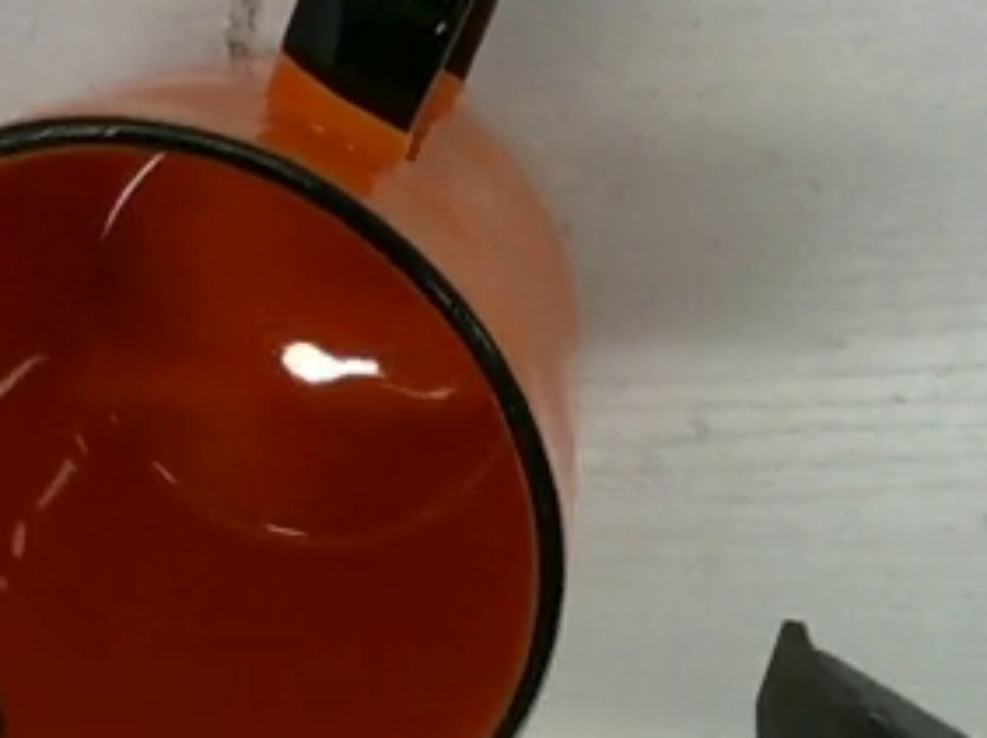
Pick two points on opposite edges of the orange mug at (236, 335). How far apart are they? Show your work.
True size ≈ 7.4 cm
Edges: (71, 111), (521, 722)
Apparent size = √((521 - 71)² + (722 - 111)²) = 759 px
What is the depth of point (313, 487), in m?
0.223
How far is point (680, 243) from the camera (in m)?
0.204
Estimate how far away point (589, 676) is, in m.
0.238
